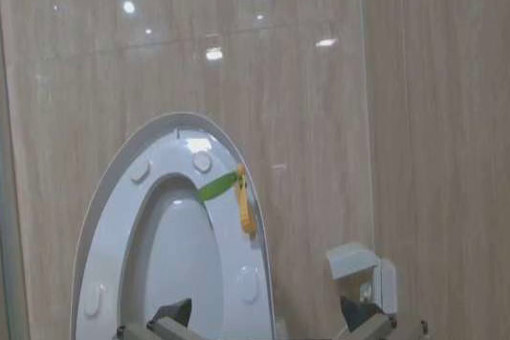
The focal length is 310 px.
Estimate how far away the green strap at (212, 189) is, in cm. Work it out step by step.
Physical size ≈ 8.1 cm
Endpoints: (199, 197), (236, 176)
Size in the image = √((236 - 199)² + (197 - 176)²) = 43 px
Distance = focal length × physical size / size in the image = 310 × 8.1 / 43 = 58.4 cm
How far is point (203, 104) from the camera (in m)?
0.91
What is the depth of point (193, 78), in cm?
90.7
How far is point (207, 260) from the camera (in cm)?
63.0
